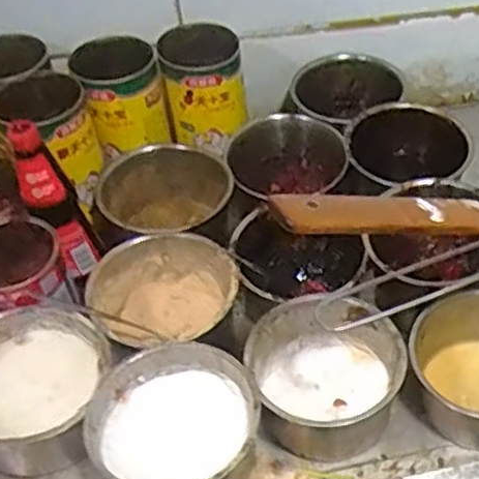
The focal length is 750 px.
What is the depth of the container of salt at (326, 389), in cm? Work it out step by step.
Opposite edges: (325, 295), (325, 463)
Real span ≈ 17.1 cm
Span in pixels = 463 - 295 = 168 px
Depth = focal length * real span / span in pixels = 750 * 17.1 / 168 = 76.3 cm
